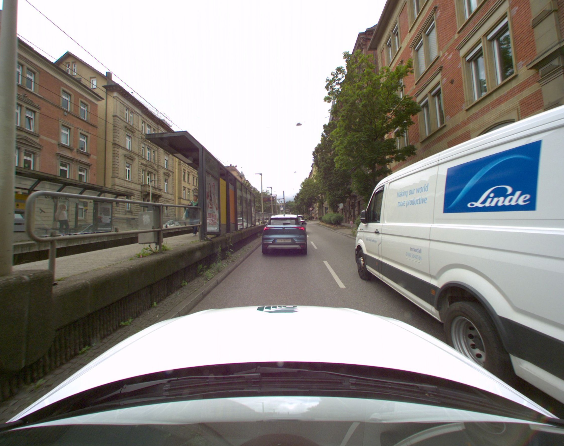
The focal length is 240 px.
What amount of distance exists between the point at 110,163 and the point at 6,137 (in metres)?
32.7

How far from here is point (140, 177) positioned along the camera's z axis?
3356 centimetres

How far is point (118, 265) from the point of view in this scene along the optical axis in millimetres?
3237

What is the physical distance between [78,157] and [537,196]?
31.4m

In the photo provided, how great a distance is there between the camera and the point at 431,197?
9.99 ft

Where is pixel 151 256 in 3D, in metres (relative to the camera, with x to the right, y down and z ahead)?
(-2.17, 0.54, 3.99)

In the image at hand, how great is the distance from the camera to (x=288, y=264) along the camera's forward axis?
7599 millimetres

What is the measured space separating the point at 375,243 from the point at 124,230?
4314 millimetres

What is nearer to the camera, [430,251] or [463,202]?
[463,202]

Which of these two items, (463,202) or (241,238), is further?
(241,238)

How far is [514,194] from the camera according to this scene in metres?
1.96

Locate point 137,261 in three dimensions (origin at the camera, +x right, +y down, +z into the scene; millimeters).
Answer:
(-2097, 541, 3477)

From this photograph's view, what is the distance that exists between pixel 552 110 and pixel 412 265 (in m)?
2.12

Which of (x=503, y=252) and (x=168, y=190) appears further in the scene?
(x=168, y=190)

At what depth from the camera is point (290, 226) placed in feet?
28.5

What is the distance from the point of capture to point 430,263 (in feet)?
9.69

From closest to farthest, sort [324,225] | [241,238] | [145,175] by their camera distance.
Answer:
[241,238]
[324,225]
[145,175]

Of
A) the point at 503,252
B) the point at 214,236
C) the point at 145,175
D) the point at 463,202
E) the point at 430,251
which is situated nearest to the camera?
the point at 503,252

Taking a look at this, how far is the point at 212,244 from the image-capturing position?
642 centimetres

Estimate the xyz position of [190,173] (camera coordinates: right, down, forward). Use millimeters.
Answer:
(-19336, -10172, 50234)

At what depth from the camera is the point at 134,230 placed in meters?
3.62

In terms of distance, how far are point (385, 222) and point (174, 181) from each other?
47513mm

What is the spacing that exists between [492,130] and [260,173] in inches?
730
